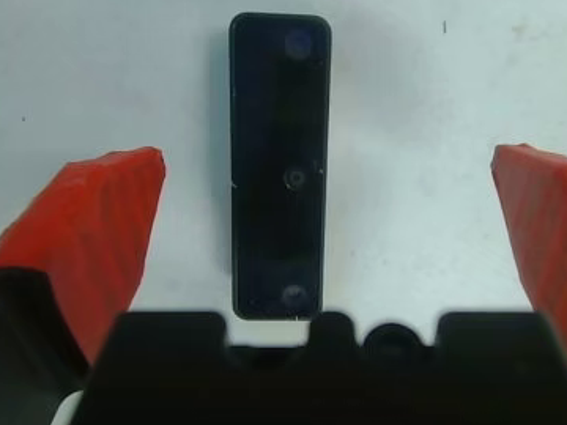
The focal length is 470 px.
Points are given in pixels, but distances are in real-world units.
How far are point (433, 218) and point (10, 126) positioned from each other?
0.133 meters

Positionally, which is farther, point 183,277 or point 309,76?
point 183,277

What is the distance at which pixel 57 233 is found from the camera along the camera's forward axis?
0.272 feet

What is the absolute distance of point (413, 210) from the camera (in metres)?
0.149

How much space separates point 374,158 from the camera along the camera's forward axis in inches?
5.72

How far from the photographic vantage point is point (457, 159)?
0.144 metres

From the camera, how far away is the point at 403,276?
0.155 m

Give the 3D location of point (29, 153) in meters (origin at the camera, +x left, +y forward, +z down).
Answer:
(0.076, 0.148, -0.018)

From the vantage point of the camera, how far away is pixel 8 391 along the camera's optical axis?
3.00 inches

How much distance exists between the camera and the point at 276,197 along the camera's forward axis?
0.137 m

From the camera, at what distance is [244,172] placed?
13.6cm

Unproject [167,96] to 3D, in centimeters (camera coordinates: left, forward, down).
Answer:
(3.4, 14.3, -3.5)

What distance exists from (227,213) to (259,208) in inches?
0.67

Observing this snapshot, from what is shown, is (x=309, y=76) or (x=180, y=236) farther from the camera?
(x=180, y=236)

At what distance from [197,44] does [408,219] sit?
0.276 ft

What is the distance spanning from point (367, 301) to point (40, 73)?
12.3cm

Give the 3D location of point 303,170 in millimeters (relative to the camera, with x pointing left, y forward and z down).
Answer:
(-6, 135, -12)

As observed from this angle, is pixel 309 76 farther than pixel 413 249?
No

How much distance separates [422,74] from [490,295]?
0.078 meters

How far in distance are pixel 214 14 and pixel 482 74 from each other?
0.267ft

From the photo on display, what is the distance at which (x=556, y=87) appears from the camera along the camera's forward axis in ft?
0.451
